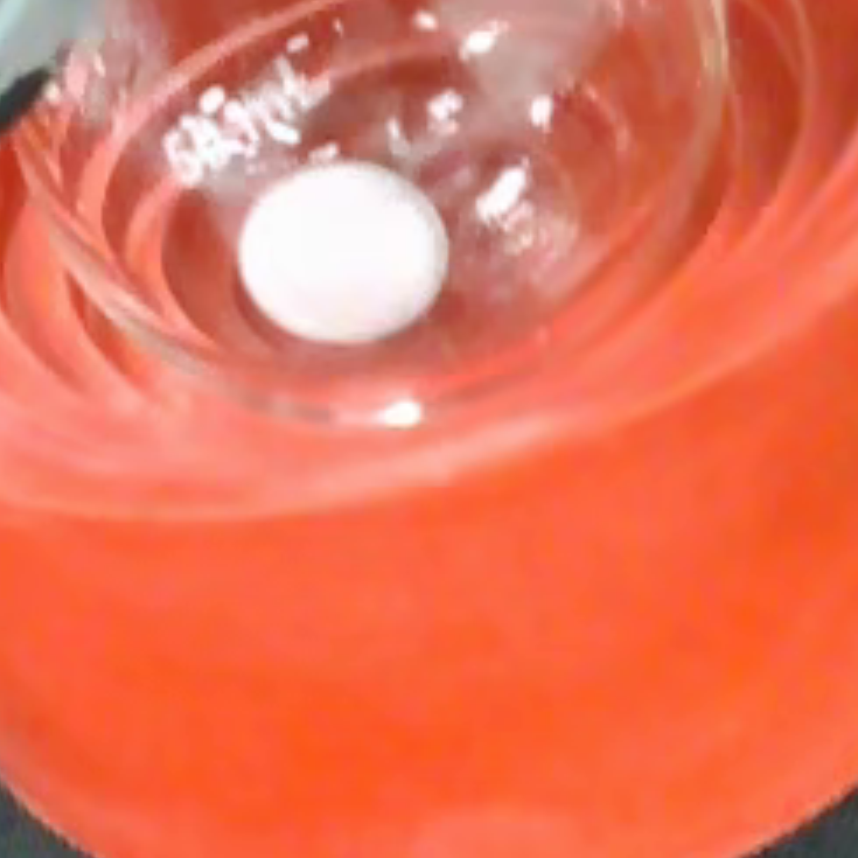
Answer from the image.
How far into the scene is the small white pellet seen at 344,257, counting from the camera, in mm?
Close to 144 millimetres.
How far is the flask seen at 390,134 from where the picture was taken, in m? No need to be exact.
0.15 metres or so.
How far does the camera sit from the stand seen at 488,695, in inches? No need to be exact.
About 5 inches from the camera.
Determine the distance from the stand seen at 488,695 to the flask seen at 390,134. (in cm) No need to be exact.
The distance is about 4 centimetres.
